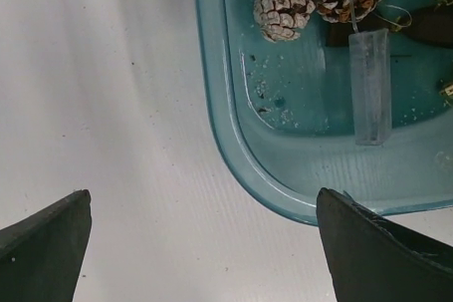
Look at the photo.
How deep is the tray near (206, 58) relative to the fingertips, in the gripper's pointing direction? Answer in centimetres.
about 7.5 centimetres
